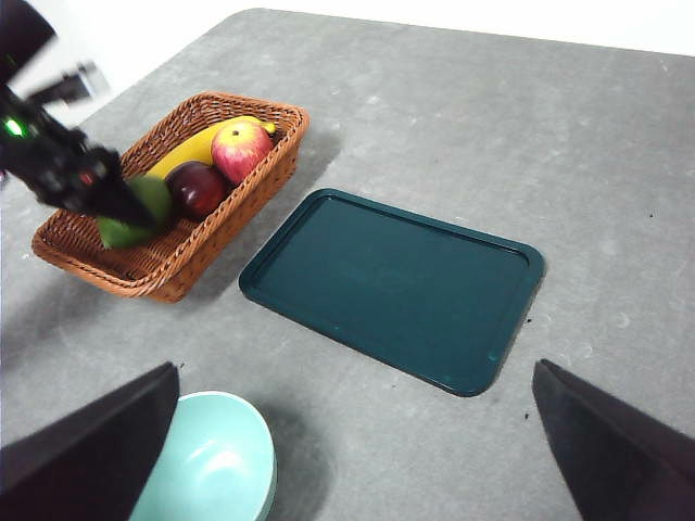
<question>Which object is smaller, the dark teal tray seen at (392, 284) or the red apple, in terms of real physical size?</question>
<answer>red apple</answer>
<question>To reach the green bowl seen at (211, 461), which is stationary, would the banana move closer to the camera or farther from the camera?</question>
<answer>closer</answer>
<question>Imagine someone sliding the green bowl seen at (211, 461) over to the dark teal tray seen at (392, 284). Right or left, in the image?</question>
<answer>right</answer>
